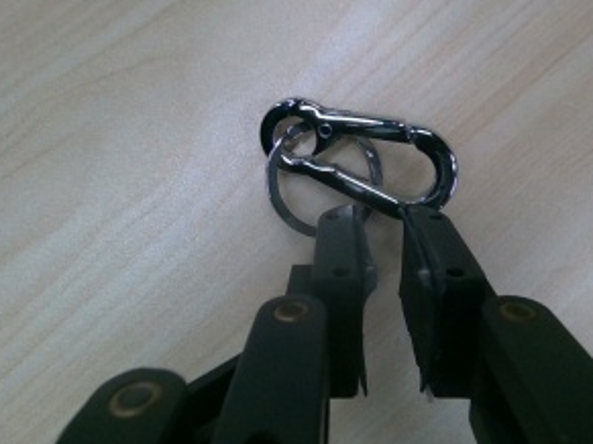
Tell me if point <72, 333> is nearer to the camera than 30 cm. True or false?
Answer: True.
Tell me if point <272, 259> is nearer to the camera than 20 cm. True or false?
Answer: True.
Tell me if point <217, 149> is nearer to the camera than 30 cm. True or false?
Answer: True.
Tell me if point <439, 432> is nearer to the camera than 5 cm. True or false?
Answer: False.
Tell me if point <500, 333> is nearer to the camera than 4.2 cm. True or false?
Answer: False.
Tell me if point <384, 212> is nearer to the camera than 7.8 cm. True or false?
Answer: False.
